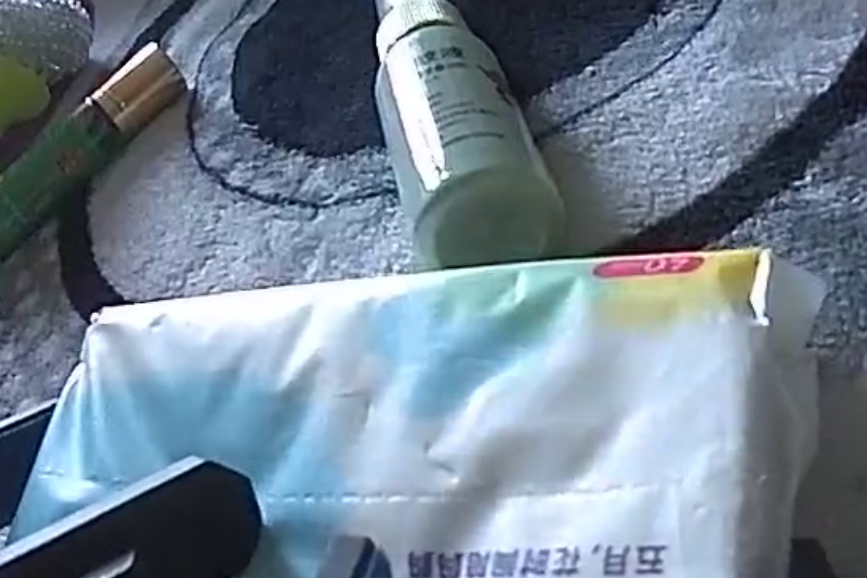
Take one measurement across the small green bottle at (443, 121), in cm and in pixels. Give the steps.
Physical size ≈ 2.5 cm
Endpoints: (386, 138), (514, 101)
Size in the image = √((514 − 386)² + (138 − 101)²) = 133 px
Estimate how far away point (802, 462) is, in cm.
11.6
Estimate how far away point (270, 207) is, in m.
0.214
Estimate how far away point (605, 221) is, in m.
0.174
